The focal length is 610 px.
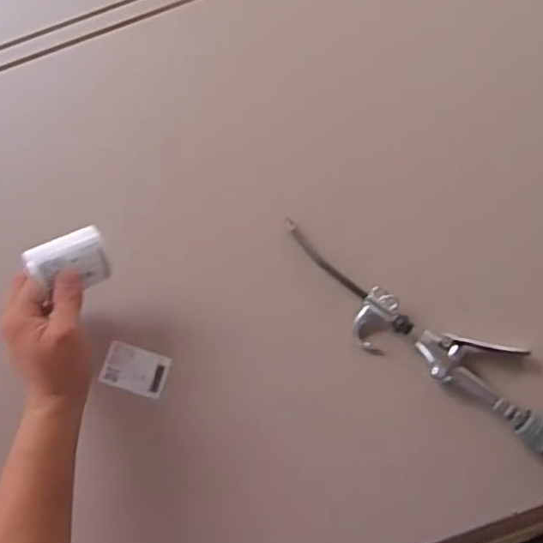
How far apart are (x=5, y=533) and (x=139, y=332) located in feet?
0.70

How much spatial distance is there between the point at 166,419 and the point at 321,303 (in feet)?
0.62

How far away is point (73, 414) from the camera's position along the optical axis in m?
0.49

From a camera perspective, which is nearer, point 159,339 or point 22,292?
point 22,292

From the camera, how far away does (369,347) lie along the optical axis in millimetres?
565

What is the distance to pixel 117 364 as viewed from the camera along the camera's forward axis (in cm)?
57.6

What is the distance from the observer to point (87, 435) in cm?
56.6

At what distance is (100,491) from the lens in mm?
559

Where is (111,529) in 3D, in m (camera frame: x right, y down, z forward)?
(-0.147, 0.237, 0.555)

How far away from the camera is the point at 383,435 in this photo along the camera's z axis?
57.8 cm

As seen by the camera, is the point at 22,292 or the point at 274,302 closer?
the point at 22,292

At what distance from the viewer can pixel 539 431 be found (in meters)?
0.52

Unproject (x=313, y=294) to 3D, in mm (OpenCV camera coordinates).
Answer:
(41, 23, 587)

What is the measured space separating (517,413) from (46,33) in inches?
23.49

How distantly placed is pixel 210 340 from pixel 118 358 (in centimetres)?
9.0

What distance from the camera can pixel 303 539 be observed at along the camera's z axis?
58.4 centimetres

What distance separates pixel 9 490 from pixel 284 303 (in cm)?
28.7

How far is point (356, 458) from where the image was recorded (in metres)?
0.58

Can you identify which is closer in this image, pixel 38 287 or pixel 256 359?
pixel 38 287

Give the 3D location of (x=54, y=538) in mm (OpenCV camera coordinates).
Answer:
(-163, 200, 453)
